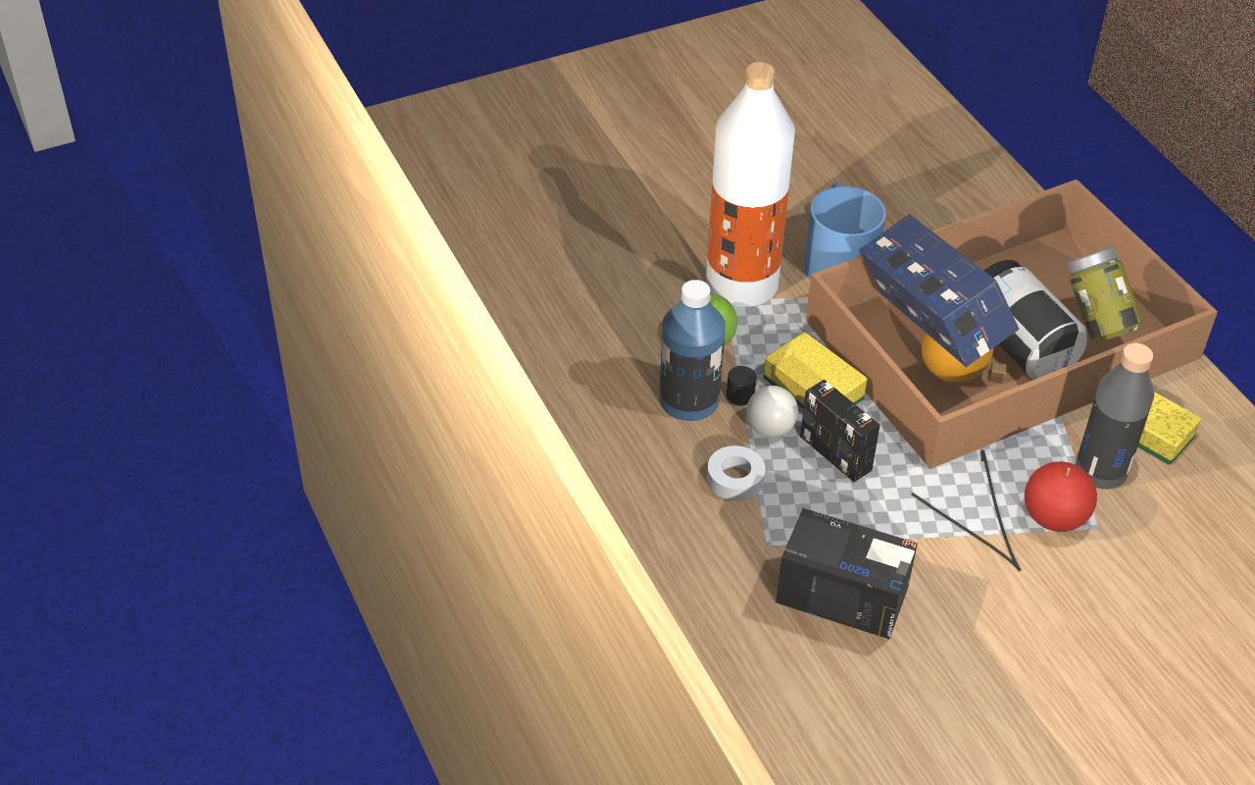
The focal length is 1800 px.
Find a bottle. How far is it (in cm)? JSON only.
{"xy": [691, 355], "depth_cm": 193.3}
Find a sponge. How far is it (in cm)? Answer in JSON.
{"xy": [812, 368], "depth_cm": 201.9}
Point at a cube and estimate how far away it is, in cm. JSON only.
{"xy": [998, 372], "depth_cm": 204.2}
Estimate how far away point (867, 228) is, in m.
2.179
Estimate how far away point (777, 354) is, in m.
2.033
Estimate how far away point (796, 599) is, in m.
1.818
